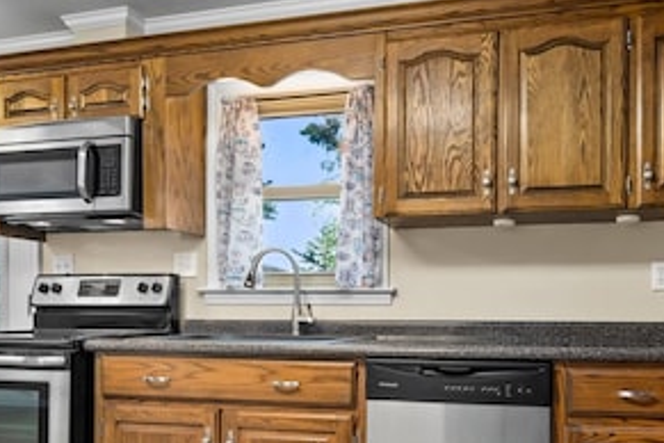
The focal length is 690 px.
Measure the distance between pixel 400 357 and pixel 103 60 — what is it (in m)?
1.99

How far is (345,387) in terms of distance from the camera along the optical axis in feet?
7.83

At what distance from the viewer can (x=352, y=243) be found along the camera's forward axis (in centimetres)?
310

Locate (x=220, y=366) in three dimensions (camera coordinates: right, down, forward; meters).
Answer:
(-0.40, 0.54, 2.56)

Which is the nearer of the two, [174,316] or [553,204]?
[553,204]

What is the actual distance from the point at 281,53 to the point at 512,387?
168 centimetres

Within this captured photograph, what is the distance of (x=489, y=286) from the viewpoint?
2.89 metres

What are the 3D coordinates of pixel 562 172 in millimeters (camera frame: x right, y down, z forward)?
(860, -178, 2510)

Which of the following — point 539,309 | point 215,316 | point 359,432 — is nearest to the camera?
point 359,432

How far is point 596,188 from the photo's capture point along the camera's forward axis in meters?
2.47

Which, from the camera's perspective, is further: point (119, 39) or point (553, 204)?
point (119, 39)

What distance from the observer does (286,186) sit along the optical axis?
335cm

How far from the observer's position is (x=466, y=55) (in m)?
2.68

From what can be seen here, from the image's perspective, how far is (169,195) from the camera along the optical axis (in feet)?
10.5

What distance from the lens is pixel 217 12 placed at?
3541mm

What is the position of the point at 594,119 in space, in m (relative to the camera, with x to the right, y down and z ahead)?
(0.97, -0.37, 2.49)

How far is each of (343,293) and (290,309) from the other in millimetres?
265

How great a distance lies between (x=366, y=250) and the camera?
3075mm

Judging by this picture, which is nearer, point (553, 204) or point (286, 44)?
point (553, 204)

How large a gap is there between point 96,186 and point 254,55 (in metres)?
0.89

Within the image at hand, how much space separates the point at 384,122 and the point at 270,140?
31.2 inches

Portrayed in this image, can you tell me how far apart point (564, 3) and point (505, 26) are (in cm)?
23

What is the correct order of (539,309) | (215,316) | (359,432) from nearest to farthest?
(359,432) < (539,309) < (215,316)
